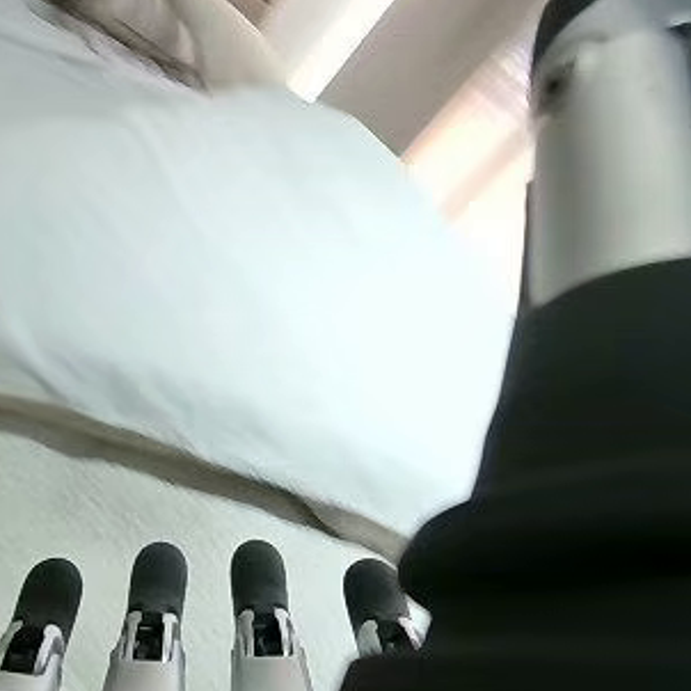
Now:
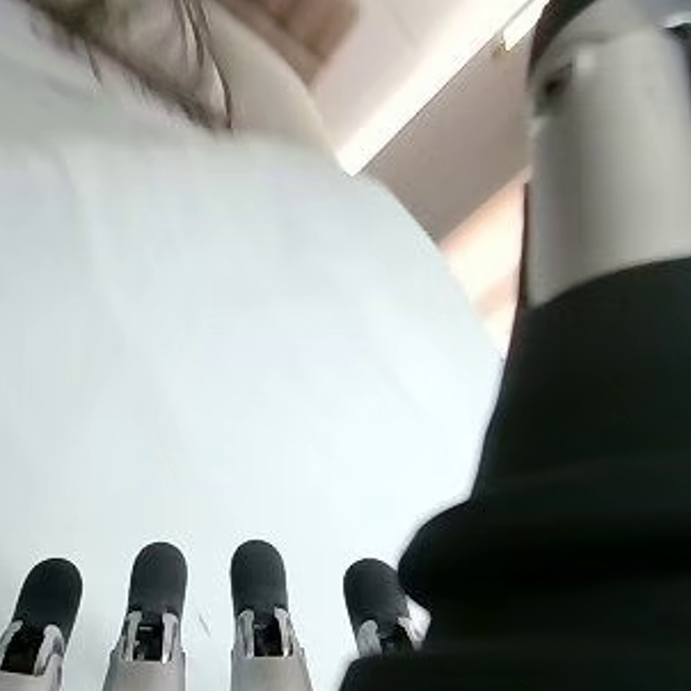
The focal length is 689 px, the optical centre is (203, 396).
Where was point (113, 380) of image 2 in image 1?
[215, 271]
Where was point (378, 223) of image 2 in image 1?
[356, 147]
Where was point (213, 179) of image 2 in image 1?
[230, 126]
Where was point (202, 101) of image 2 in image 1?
[175, 57]
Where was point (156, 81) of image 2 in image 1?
[134, 44]
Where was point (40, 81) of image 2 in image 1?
[57, 58]
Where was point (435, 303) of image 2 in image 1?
[410, 207]
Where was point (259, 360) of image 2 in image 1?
[297, 255]
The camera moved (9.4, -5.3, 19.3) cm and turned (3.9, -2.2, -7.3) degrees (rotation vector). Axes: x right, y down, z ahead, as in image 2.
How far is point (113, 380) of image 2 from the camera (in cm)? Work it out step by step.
In image 1: (215, 271)
Lens distortion: small
Without the rotation = (215, 271) rotated by (-3.9, 2.2, 7.3) degrees = (254, 323)
Shift in x = 254 - 113 = 141 px
Pixels from centre = 254 - 203 = 51 px
Depth = (focal length · move right - pixels from centre · move ahead) / shift = (689 · 9.4 - 51 · 19.3) / 141 = (6476.6 - 984.3) / 141 = 5492.3 / 141 = 39.0 cm
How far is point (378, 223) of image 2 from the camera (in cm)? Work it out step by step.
In image 1: (356, 147)
Lens distortion: small
Without the rotation = (356, 147) rotated by (-3.9, 2.2, 7.3) degrees = (408, 219)
Shift in x = 408 - 378 = 30 px
Pixels from centre = 408 - 203 = 205 px
Depth = (focal length · move right - pixels from centre · move ahead) / shift = (689 · 9.4 - 205 · 19.3) / 30 = (6476.6 - 3956.5) / 30 = 2520.1 / 30 = 84.0 cm
